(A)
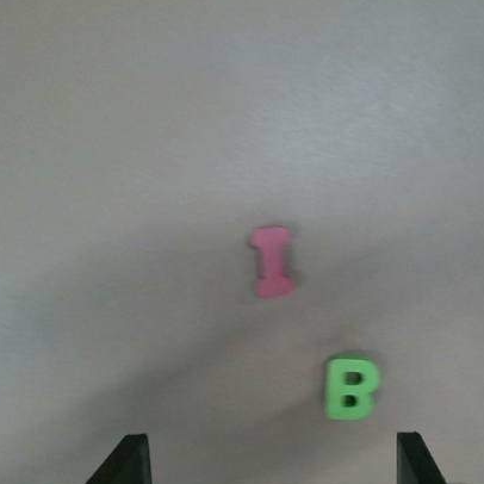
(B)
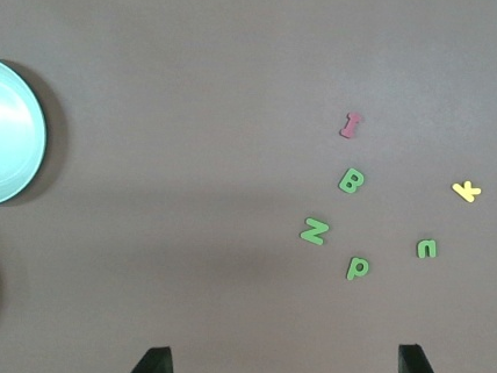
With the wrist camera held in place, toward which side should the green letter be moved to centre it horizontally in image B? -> Left
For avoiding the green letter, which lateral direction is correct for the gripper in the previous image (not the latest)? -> Left
